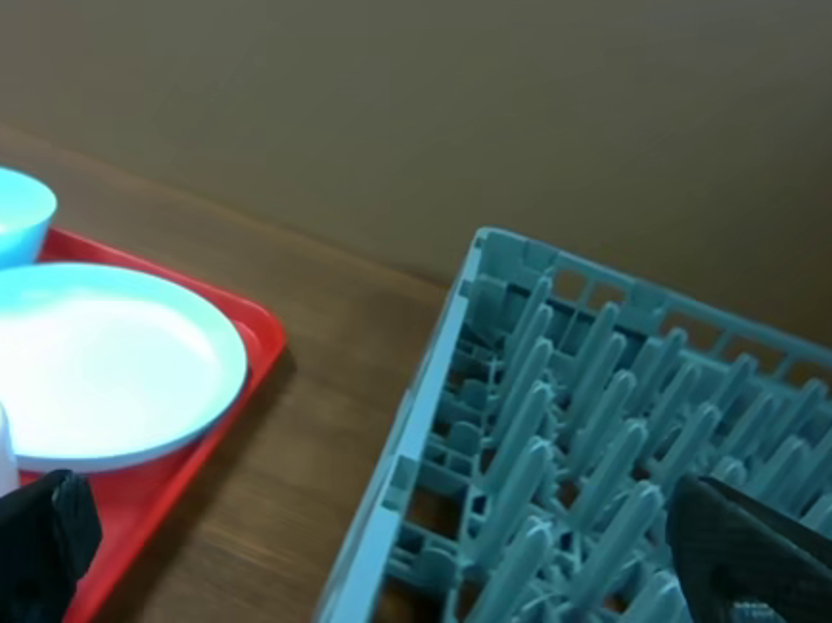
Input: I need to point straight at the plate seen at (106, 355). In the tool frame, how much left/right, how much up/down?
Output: It's 0.175 m to the left and 0.135 m down.
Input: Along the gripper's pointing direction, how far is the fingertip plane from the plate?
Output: 0.259 m ahead.
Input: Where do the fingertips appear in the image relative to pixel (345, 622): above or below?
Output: The fingertips appear above pixel (345, 622) in the image.
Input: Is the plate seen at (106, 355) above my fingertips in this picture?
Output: Yes.
